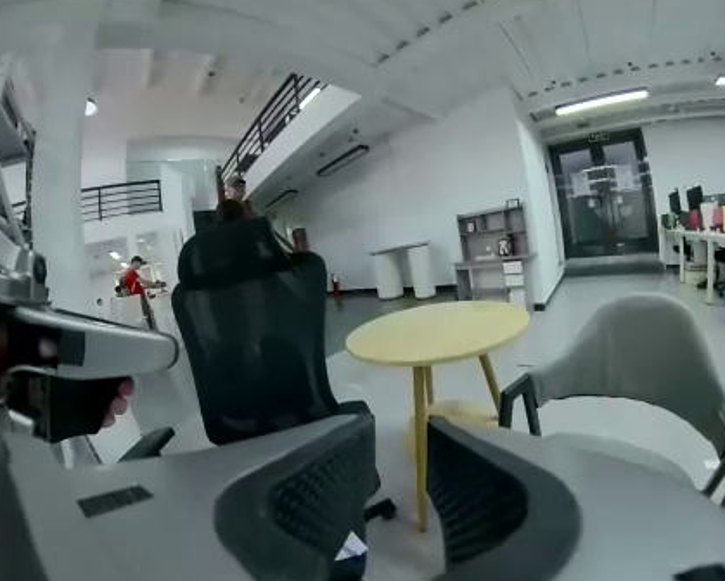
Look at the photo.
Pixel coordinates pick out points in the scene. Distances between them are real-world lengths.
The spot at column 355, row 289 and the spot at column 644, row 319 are 445 cm apart.
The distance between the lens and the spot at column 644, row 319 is 40 cm.
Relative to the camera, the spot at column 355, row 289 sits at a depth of 478 cm.
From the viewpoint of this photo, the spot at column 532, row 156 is 262 cm away.
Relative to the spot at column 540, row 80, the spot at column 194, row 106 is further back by 239 cm.
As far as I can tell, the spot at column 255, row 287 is 75 cm from the camera.
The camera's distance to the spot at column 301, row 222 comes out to 543 cm.
